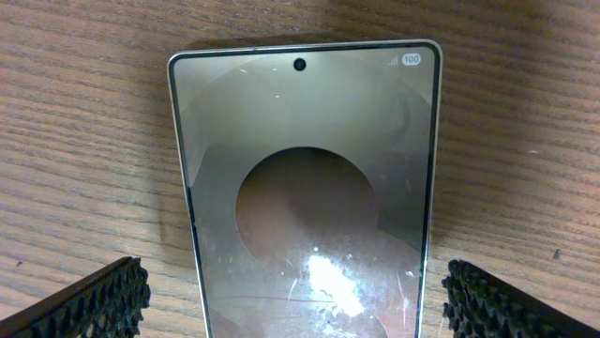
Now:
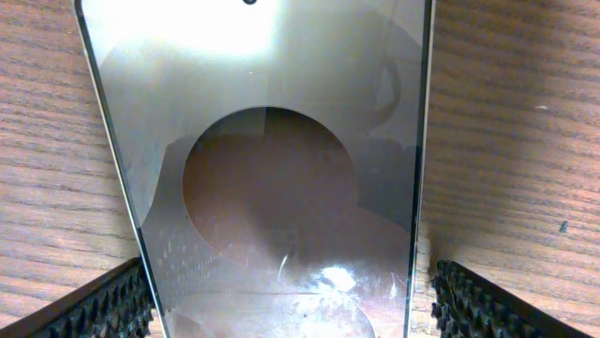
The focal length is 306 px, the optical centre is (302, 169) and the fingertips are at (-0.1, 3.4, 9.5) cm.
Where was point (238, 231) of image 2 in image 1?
[276, 245]
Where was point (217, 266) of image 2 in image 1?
[257, 274]
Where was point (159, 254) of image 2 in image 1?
[210, 263]
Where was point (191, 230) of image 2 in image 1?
[239, 243]
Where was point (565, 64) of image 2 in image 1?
[551, 117]
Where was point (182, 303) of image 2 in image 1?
[225, 306]
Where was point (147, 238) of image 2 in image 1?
[202, 248]
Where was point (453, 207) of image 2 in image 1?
[458, 232]
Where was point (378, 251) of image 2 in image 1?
[393, 268]
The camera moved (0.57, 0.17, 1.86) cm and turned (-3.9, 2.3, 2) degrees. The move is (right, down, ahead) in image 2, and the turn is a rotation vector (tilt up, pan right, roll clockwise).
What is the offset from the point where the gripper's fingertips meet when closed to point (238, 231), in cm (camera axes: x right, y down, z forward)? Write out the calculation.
Match in image 1: (276, 245)
Lens distortion: small
Without the rotation = (276, 245) rotated by (3.9, -2.3, -2) degrees = (266, 225)
Shift in x = 266 - 238 = 28 px
Pixels from centre = 266 - 302 = -36 px
Depth = (focal length · move right - pixels from centre · move ahead) / shift = (306 · 0.57 - (-36) · 1.86) / 28 = (174.42 - (-66.96)) / 28 = 241.38 / 28 = 8.6 cm
Right of the camera = (x - centre x) · depth / focal length = (238 - 302) · 8.6 / 306 = -1.8 cm
Down from the camera = (y - centre y) · depth / focal length = (231 - 169) · 8.6 / 306 = 1.7 cm
From the fingertips = (right, down, depth) - fingertips = (-1.8, 1.7, 8.6) - (-0.1, 3.4, 9.5) = (-1.7, -1.7, -0.9) cm
Would the fingertips close on that exact spot? no
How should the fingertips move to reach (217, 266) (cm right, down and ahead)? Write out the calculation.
Match in image 1: (257, 274)
Lens distortion: small
Without the rotation = (257, 274) rotated by (3.9, -2.3, -2) degrees = (249, 253)
Shift in x = 249 - 217 = 32 px
Pixels from centre = 249 - 302 = -53 px
Depth = (focal length · move right - pixels from centre · move ahead) / shift = (306 · 0.57 - (-53) · 1.86) / 32 = (174.42 - (-98.58)) / 32 = 273 / 32 = 8.5 cm
Right of the camera = (x - centre x) · depth / focal length = (217 - 302) · 8.5 / 306 = -2.4 cm
Down from the camera = (y - centre y) · depth / focal length = (266 - 169) · 8.5 / 306 = 2.7 cm
From the fingertips = (right, down, depth) - fingertips = (-2.4, 2.7, 8.5) - (-0.1, 3.4, 9.5) = (-2.3, -0.7, -1.0) cm
Would the fingertips close on that exact spot? maybe
